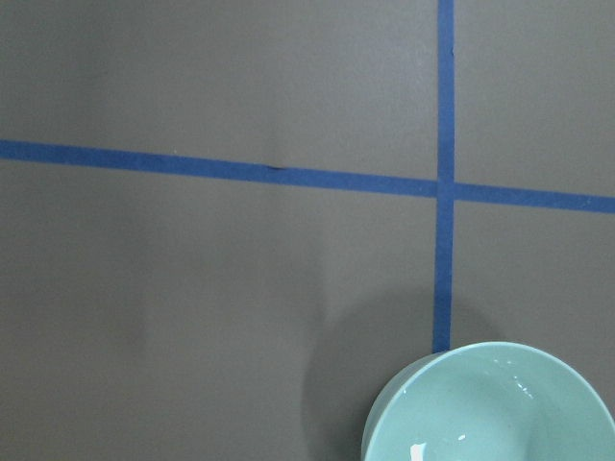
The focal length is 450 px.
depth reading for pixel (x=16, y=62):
22.9cm
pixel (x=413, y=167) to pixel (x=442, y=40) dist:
7.8cm
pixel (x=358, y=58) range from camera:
25.1cm
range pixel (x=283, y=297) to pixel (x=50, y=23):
18.9cm
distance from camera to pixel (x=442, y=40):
25.8cm
